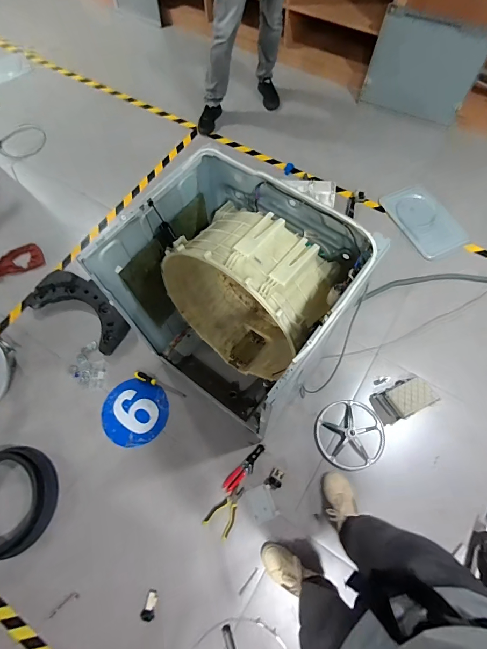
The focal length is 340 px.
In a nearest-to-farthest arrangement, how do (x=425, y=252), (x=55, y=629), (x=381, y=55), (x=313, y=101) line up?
(x=55, y=629) < (x=425, y=252) < (x=381, y=55) < (x=313, y=101)

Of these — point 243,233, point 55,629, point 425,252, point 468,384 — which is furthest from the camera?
point 425,252

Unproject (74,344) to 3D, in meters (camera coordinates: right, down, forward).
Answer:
(-0.766, 0.091, 1.527)

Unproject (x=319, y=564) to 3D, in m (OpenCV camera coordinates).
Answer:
(0.268, 0.847, 1.189)

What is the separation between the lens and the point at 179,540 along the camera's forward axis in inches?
49.55

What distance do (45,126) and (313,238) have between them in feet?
6.614

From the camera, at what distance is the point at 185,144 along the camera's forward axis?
2.046 m

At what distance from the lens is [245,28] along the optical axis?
1.997 meters

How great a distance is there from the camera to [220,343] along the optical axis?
4.308 ft

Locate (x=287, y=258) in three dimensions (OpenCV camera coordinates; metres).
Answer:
(0.115, -0.173, 0.888)

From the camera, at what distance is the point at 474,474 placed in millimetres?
1258

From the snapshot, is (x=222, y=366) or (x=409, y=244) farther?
(x=409, y=244)

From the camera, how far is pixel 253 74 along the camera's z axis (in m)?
2.129

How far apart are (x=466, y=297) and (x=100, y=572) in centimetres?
189.1

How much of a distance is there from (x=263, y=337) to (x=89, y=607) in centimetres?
112.8

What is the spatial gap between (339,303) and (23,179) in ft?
6.724

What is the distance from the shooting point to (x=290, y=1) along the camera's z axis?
2041 millimetres

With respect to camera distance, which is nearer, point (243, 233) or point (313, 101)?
point (243, 233)

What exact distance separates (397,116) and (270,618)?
2551 millimetres

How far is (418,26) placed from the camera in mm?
1771

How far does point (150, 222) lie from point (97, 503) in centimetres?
108.1

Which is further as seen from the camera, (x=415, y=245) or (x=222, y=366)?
(x=415, y=245)

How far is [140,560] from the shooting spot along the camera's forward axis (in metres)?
1.240
